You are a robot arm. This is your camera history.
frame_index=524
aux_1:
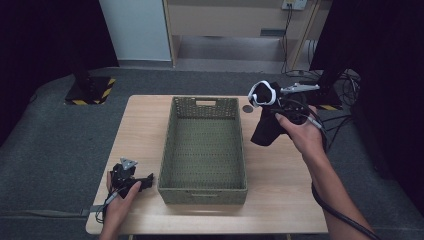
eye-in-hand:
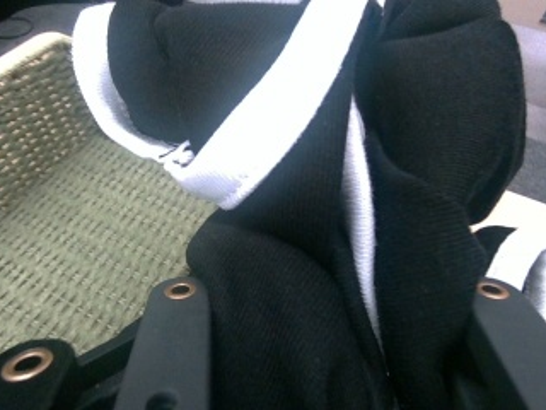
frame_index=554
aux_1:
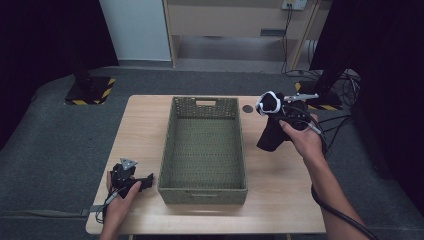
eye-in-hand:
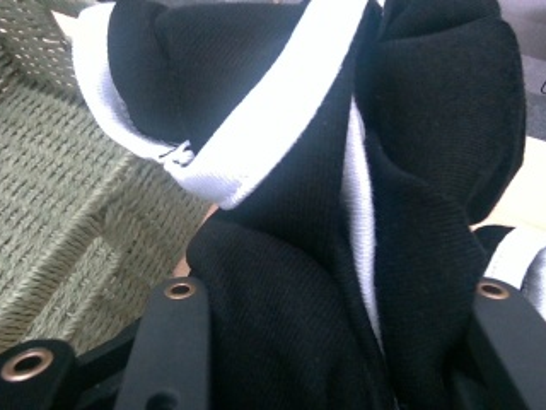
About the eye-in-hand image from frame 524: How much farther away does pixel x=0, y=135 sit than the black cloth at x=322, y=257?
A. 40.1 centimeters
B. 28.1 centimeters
B. 28.1 centimeters

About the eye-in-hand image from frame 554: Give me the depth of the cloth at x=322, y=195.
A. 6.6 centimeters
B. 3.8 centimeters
A. 6.6 centimeters

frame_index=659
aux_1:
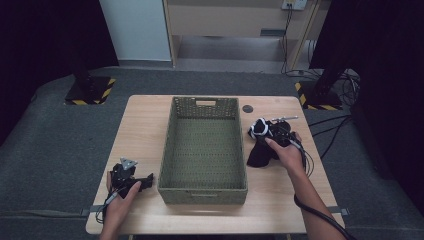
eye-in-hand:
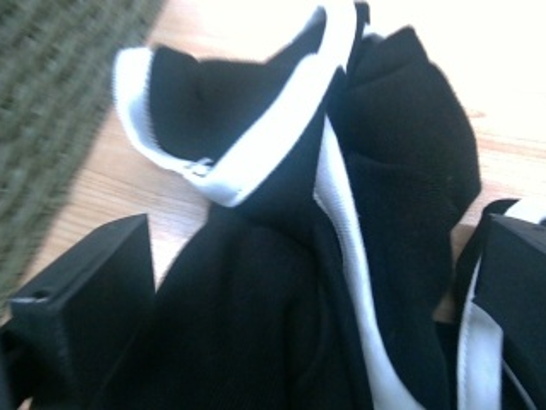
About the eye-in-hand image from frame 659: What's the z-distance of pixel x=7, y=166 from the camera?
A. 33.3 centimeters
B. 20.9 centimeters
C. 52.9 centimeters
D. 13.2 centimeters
D. 13.2 centimeters

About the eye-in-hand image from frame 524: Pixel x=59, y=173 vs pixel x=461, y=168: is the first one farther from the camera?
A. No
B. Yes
B. Yes

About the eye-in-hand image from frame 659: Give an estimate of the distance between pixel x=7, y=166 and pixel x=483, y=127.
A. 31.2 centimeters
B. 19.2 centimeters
B. 19.2 centimeters

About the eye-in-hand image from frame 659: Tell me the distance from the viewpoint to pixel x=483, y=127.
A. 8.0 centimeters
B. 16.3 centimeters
B. 16.3 centimeters

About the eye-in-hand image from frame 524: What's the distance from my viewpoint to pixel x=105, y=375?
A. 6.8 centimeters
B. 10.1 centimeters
A. 6.8 centimeters

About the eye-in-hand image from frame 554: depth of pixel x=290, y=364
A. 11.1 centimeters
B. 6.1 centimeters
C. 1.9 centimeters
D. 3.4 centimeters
B. 6.1 centimeters

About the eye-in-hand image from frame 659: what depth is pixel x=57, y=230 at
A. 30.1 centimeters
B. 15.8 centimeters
B. 15.8 centimeters

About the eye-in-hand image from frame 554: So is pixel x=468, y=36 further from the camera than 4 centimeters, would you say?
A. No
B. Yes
B. Yes

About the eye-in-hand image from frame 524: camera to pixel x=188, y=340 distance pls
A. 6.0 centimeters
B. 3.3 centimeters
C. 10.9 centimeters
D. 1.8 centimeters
A. 6.0 centimeters

